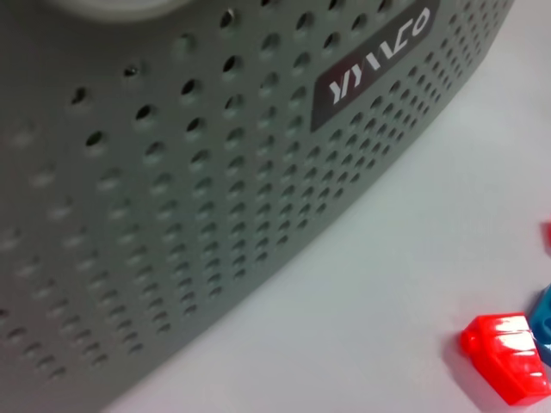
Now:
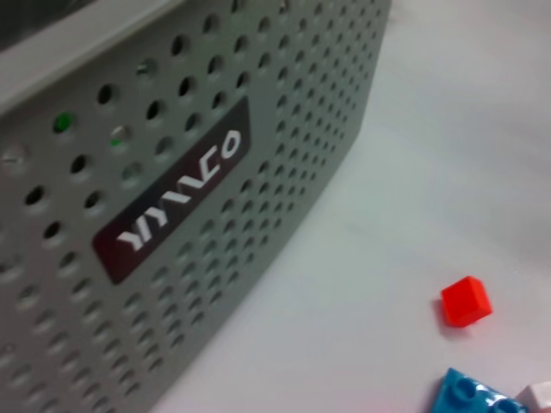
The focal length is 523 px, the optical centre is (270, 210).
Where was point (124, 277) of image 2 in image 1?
[318, 127]
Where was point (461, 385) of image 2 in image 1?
out of view
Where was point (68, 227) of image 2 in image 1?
[310, 61]
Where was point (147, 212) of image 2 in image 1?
[353, 69]
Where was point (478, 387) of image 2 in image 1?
out of view
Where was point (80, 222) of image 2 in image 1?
[317, 59]
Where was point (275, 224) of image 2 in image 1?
[412, 123]
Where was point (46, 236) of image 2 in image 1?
[295, 64]
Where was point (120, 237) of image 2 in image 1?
[330, 86]
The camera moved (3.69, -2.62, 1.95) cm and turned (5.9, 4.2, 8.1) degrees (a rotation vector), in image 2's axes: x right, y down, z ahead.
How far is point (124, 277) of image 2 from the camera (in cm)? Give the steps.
Same point in image 1: (318, 127)
Lens distortion: small
Without the rotation = (318, 127) rotated by (-5.9, -4.2, -8.1) degrees = (271, 178)
Disparity in x = 271 − 124 = 147 px
Pixels from centre = 271 − 270 = 1 px
Depth = (focal length × move right − pixels from centre × move ahead) ÷ disparity = (523 × 3.69 − 1 × 1.95) ÷ 147 = (1929.87 − 1.95) ÷ 147 = 1927.92 ÷ 147 = 13.1 cm
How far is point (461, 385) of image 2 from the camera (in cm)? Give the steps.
Same point in image 1: out of view, so can't triangulate
Depth ≈ 20.1 cm
